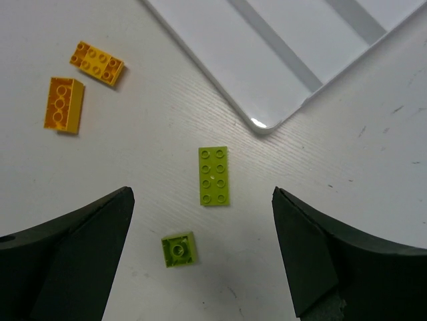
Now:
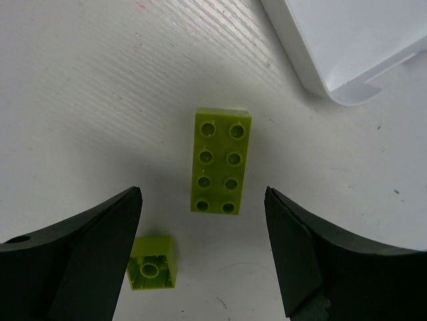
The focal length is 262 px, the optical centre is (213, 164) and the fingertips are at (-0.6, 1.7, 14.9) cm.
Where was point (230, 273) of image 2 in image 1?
[234, 261]
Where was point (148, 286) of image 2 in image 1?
[177, 263]
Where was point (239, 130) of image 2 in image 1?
[220, 152]
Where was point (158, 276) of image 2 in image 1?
[183, 255]
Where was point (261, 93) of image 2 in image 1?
[233, 137]
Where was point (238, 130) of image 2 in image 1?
[220, 152]
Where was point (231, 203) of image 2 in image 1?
[222, 194]
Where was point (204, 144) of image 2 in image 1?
[203, 162]
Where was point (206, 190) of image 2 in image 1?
[207, 188]
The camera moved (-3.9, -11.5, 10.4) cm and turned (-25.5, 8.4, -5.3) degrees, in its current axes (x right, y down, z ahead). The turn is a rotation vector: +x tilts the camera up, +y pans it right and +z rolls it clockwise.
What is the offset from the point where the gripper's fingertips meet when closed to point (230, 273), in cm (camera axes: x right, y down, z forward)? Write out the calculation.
Match in image 1: (234, 261)
Lens distortion: small
With the camera's turn undone = (234, 261) rotated by (25.5, -8.4, 5.3) degrees = (192, 140)
Disparity in y = 140 - 273 = -133 px
Pixels from centre = 140 - 164 = -24 px
Depth = (focal length * move down - pixels from centre * move ahead) / disparity = (262 * (-11.5) - (-24) * 10.4) / (-133) = (-3013 - (-249.6)) / (-133) = -2763.4 / (-133) = 20.8 cm
Right of the camera = (x - centre x) * depth / focal length = (230 - 213) * 20.8 / 262 = 1.3 cm
Down from the camera = (y - centre y) * depth / focal length = (273 - 164) * 20.8 / 262 = 8.7 cm
Offset = (right, down, depth) - fingertips = (1.3, 8.7, 20.8) - (-0.6, 1.7, 14.9) = (1.9, 7.0, 5.9) cm
Would closing now pinch that exact spot? no
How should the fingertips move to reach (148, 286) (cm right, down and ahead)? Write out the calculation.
Match in image 1: (177, 263)
Lens distortion: small
With the camera's turn undone = (177, 263) rotated by (25.5, -8.4, 5.3) degrees = (136, 138)
Disparity in y = 138 - 286 = -148 px
Pixels from centre = 138 - 164 = -26 px
Depth = (focal length * move down - pixels from centre * move ahead) / disparity = (262 * (-11.5) - (-26) * 10.4) / (-148) = (-3013 - (-270.4)) / (-148) = -2742.6 / (-148) = 18.5 cm
Right of the camera = (x - centre x) * depth / focal length = (148 - 213) * 18.5 / 262 = -4.6 cm
Down from the camera = (y - centre y) * depth / focal length = (286 - 164) * 18.5 / 262 = 8.6 cm
Offset = (right, down, depth) - fingertips = (-4.6, 8.6, 18.5) - (-0.6, 1.7, 14.9) = (-4.0, 6.9, 3.6) cm
Would closing now pinch that exact spot? no
